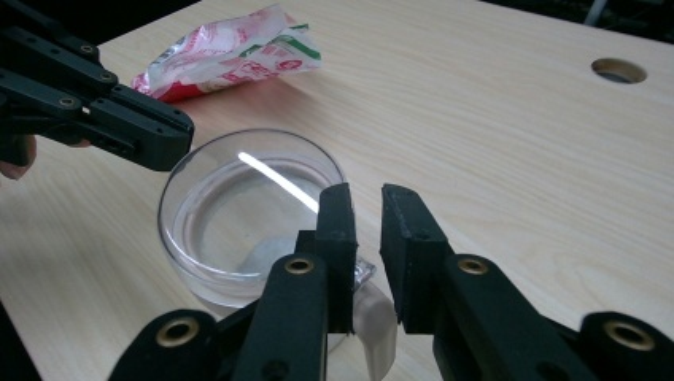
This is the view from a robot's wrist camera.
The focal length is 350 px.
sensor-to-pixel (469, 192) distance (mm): 265
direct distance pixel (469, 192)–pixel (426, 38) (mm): 242
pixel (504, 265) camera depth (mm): 226
